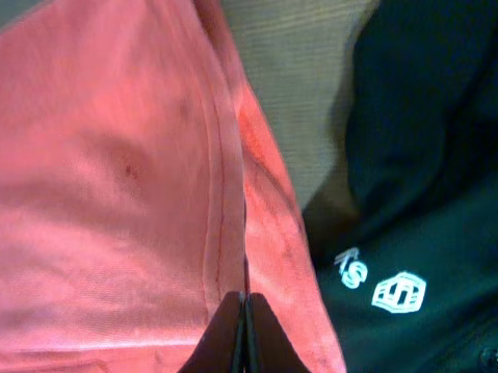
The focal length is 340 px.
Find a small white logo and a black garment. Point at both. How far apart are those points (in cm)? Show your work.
Small white logo: at (399, 290), depth ≈ 15.2 cm
Black garment: at (462, 135), depth ≈ 14.3 cm
Difference in the image plane ≈ 7.3 cm
Depth difference = 15.2 − 14.3 = 0.9 cm
Distance = √(difference in the image plane² + depth difference²) = √(7.3² + 0.9²) = 7.4 cm
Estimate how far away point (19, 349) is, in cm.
22.7
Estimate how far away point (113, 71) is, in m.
0.182
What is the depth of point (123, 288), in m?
0.201
